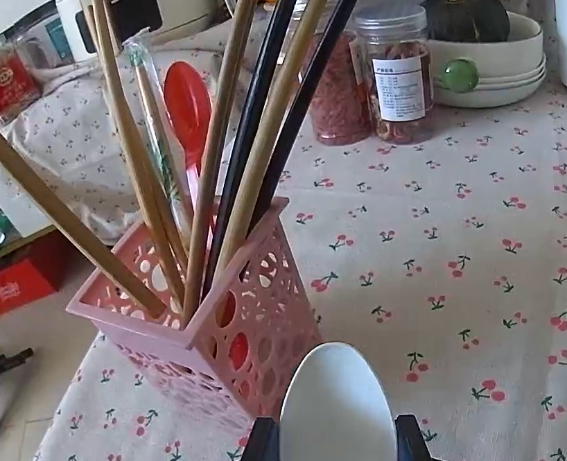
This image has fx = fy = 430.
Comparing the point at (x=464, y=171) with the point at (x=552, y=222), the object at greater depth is the point at (x=464, y=171).
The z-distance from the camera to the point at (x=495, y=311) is 22 centimeters.
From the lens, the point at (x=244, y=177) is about 15 centimeters away.
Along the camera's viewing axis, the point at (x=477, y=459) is 16 centimeters out.
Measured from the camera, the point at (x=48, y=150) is 60 centimeters away.
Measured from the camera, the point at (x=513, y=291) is 22 centimeters away.
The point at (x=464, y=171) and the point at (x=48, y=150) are 60 centimeters apart.
